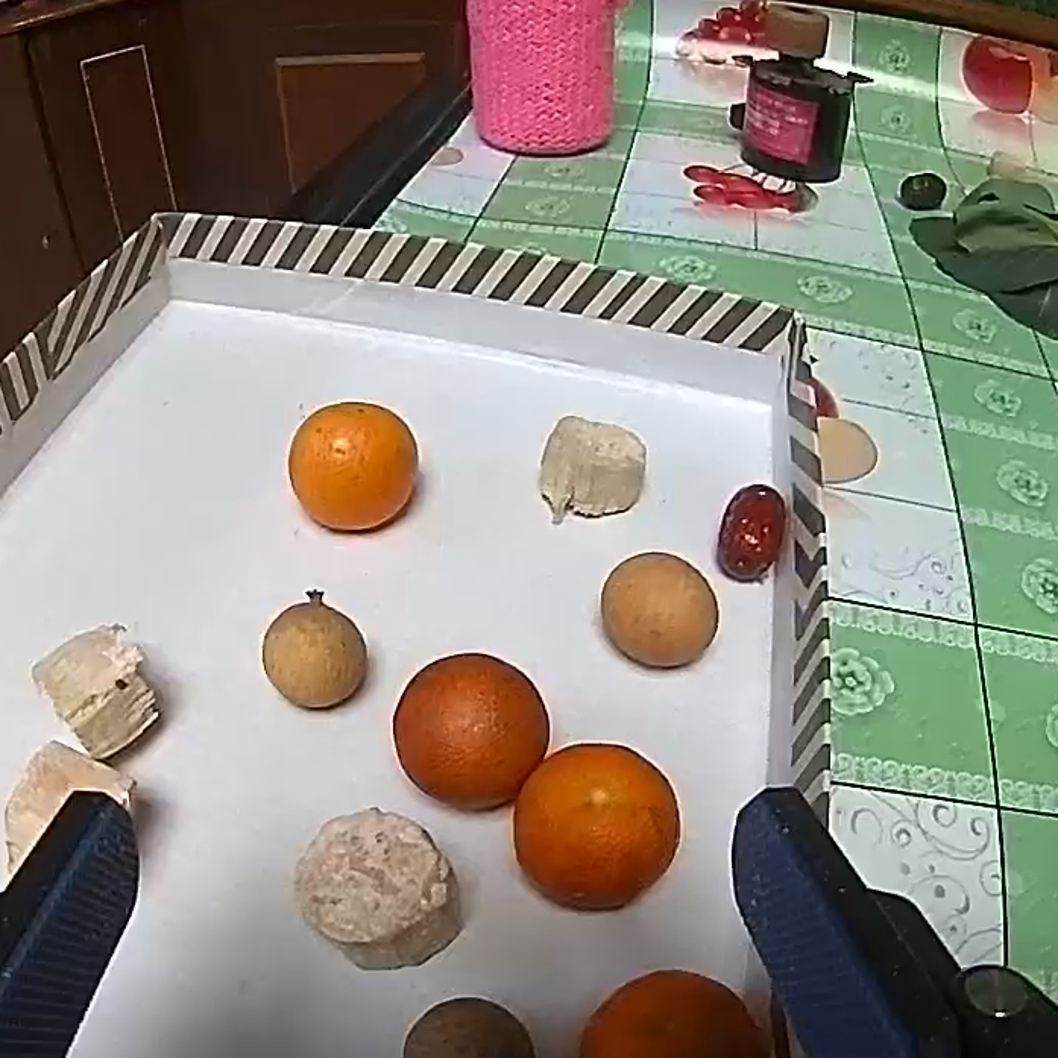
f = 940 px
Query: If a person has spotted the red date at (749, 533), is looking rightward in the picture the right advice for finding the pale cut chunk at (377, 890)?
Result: no
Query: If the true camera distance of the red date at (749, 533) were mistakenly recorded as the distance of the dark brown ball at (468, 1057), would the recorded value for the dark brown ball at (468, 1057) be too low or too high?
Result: too high
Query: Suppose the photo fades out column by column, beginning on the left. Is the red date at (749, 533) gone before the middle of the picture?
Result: no
